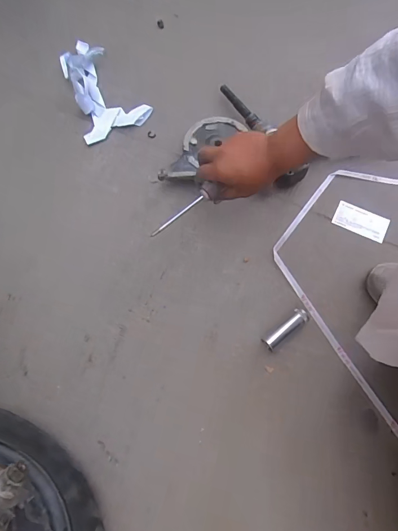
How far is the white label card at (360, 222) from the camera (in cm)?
59.3
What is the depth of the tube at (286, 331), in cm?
51.8
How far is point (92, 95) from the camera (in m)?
0.663
